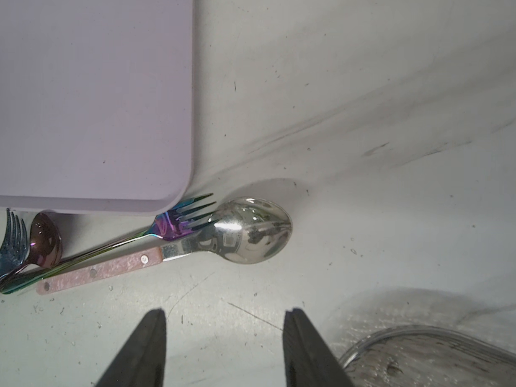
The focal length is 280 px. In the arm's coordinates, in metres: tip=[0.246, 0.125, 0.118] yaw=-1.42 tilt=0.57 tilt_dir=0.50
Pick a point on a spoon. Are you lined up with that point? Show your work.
Spoon: at (251, 230)
Spot straight below the gripper: (257, 260)
Error right in the image ≈ -0.003 m
Error up in the image ≈ 0.018 m
Image right, in the arm's axes = (cos(yaw), sin(yaw)) = (cos(-1.42), sin(-1.42)) = (0.150, -0.989)
Image up, in the arm's axes = (-sin(yaw), cos(yaw)) = (0.989, 0.150)
Move = error right × image right + error up × image up = -0.003 × (0.150, -0.989) + 0.018 × (0.989, 0.150) = (0.017, 0.006) m
New position = tip + move = (0.246, 0.125) + (0.017, 0.006) = (0.263, 0.131) m
Length of the move = √(0.017² + 0.006²) = 0.018 m
Lined up (within 0.02 m)? 0.018 < 0.02, so yes
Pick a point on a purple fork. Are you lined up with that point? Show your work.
Purple fork: at (176, 223)
Spot straight below the gripper: (257, 260)
Error right in the image ≈ -0.060 m
Error up in the image ≈ 0.016 m
Image right, in the arm's axes = (cos(yaw), sin(yaw)) = (cos(-1.42), sin(-1.42)) = (0.150, -0.989)
Image up, in the arm's axes = (-sin(yaw), cos(yaw)) = (0.989, 0.150)
Move = error right × image right + error up × image up = -0.060 × (0.150, -0.989) + 0.016 × (0.989, 0.150) = (0.007, 0.062) m
New position = tip + move = (0.246, 0.125) + (0.007, 0.062) = (0.253, 0.187) m
Length of the move = √(0.007² + 0.062²) = 0.062 m
Lined up (within 0.02 m)? 0.062 ≥ 0.02, so no
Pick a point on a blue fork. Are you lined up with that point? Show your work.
Blue fork: at (14, 251)
Spot straight below the gripper: (257, 260)
Error right in the image ≈ -0.201 m
Error up in the image ≈ -0.010 m, ignoring height (the point only appears above the landing spot because of the viewpoint)
Image right, in the arm's axes = (cos(yaw), sin(yaw)) = (cos(-1.42), sin(-1.42)) = (0.150, -0.989)
Image up, in the arm's axes = (-sin(yaw), cos(yaw)) = (0.989, 0.150)
Move = error right × image right + error up × image up = -0.201 × (0.150, -0.989) + (-0.010) × (0.989, 0.150) = (-0.040, 0.197) m
New position = tip + move = (0.246, 0.125) + (-0.040, 0.197) = (0.206, 0.322) m
Length of the move = √((-0.040)² + 0.197²) = 0.201 m
Lined up (within 0.02 m)? 0.201 ≥ 0.02, so no
